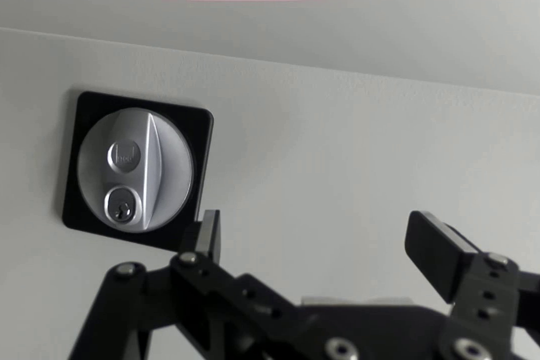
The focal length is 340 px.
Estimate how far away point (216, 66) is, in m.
0.204
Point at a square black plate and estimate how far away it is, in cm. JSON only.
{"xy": [192, 119], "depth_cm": 20.4}
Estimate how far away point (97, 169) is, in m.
0.211
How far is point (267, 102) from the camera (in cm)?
20.0
